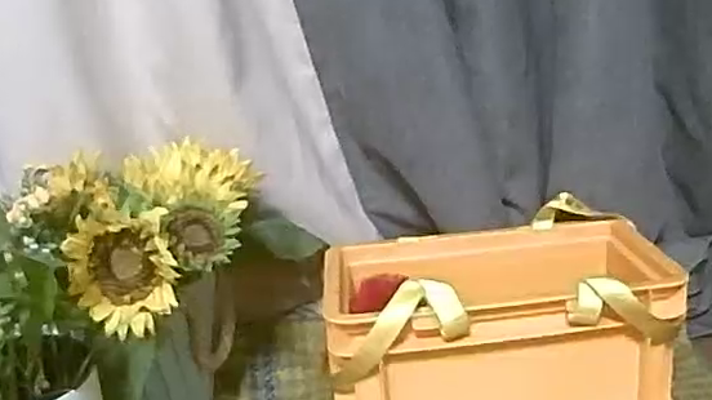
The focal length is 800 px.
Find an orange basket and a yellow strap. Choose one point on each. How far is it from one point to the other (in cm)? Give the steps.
Orange basket: pixel (532, 338), depth ~ 60.3 cm
Yellow strap: pixel (596, 298), depth ~ 58.0 cm
Offset across the image ~ 5.6 cm
Depth offset = 60.3 - 58.0 = 2.3 cm
Distance = sqrt(offset across the image**2 + depth offset**2) = sqrt(5.6**2 + 2.3**2) = 6.1 cm
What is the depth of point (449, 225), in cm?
80.9
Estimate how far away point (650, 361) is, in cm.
61.7
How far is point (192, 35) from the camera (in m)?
0.742
